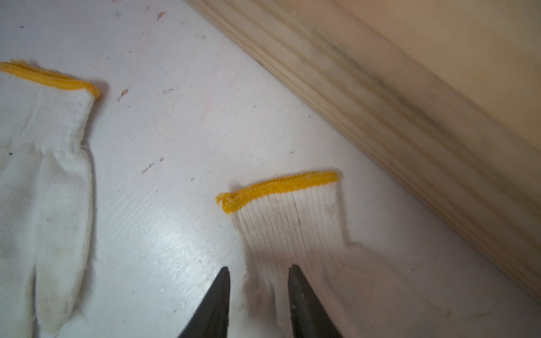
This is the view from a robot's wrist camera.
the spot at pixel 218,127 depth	12.9cm
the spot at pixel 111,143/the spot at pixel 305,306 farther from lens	The spot at pixel 111,143
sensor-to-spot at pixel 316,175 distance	11.7cm
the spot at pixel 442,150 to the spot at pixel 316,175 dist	5.8cm
